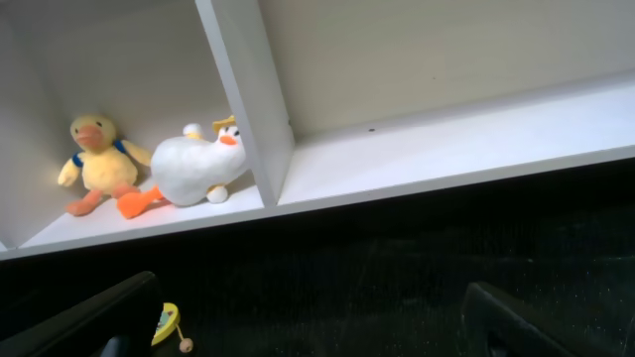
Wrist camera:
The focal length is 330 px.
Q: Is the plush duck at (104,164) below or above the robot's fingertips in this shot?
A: above
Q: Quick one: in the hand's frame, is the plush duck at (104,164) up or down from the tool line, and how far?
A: down: 10.5 centimeters
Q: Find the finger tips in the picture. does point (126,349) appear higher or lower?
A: lower
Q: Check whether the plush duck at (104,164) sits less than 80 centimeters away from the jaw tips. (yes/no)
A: yes
